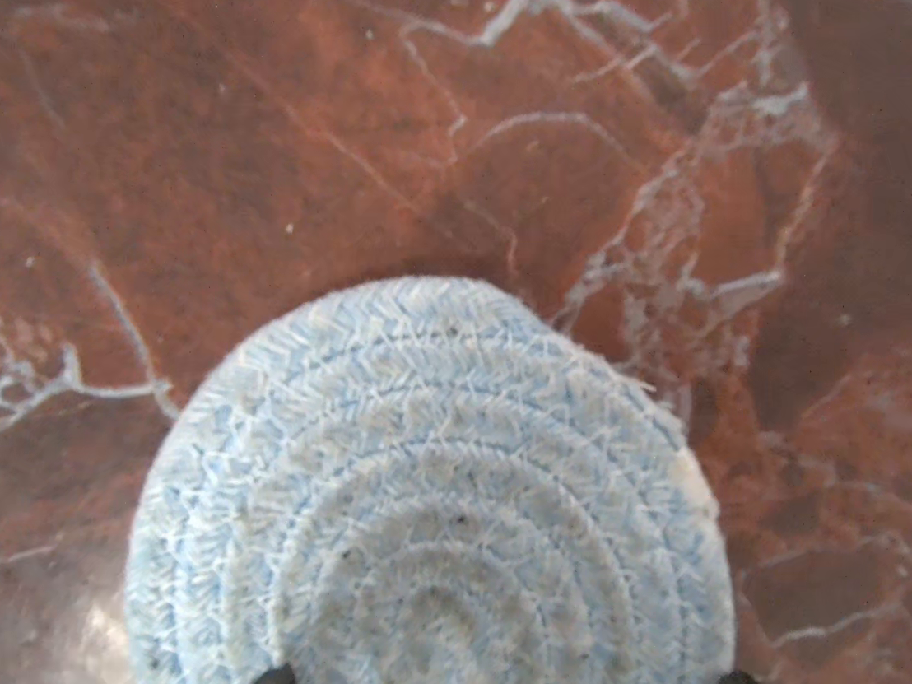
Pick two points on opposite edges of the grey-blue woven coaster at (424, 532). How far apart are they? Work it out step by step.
Real size ≈ 10.2 cm
Edge pixels: (126, 572), (728, 572)
Size in the image = 728 - 126 = 602 px
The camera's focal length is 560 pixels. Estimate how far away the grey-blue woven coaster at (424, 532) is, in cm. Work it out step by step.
Distance from the camera = focal length × real size / size in the image = 560 × 10.2 / 602 = 9.5 cm
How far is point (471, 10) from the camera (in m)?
0.092
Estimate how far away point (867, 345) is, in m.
0.097
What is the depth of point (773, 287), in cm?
9.6
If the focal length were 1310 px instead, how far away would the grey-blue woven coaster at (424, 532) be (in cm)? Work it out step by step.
Distance from the camera = focal length × real size / size in the image = 1310 × 10.2 / 602 = 22.2 cm
